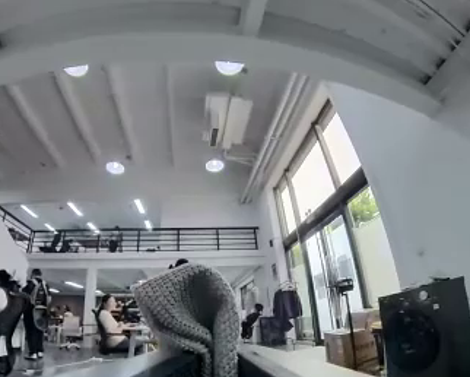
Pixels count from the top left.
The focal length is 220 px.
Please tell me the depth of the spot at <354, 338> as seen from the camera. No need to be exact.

201 cm

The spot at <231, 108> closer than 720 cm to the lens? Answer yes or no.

yes

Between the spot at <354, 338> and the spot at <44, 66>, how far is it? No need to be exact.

382 cm

